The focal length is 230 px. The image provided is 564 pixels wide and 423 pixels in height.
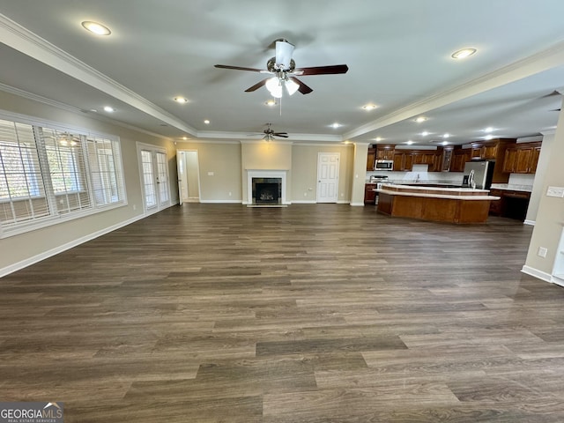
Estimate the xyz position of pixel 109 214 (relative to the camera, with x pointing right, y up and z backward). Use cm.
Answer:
(-385, -7, -509)

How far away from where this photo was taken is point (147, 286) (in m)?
2.72

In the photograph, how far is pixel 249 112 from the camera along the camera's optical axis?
5016 mm

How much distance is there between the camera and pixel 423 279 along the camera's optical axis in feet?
9.77

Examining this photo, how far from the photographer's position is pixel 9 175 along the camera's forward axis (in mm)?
3041

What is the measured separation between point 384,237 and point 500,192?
17.0 feet

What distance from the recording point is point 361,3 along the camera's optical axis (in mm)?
1735

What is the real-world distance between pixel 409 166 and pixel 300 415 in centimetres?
999

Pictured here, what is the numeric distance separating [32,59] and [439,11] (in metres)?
3.70

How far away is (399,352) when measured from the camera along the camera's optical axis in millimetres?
1790

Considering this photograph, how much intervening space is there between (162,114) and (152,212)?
3.27 metres

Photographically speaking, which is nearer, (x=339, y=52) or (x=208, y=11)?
(x=208, y=11)

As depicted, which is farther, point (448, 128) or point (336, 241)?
point (448, 128)

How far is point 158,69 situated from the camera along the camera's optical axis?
2867mm

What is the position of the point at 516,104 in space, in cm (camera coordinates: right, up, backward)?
(368, 168, -356)

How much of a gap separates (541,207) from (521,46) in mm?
2139

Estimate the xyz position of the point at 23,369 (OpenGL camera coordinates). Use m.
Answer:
(-1.79, -1.10, -1.58)

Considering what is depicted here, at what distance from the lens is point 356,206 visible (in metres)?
8.80

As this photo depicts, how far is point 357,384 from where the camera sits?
152cm

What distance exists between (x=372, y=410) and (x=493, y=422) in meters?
0.66

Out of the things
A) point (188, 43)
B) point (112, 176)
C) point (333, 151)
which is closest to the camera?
point (188, 43)

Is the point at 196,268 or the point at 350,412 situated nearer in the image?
the point at 350,412

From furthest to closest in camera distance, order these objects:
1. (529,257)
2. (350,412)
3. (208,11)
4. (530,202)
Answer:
(530,202) > (529,257) > (208,11) > (350,412)
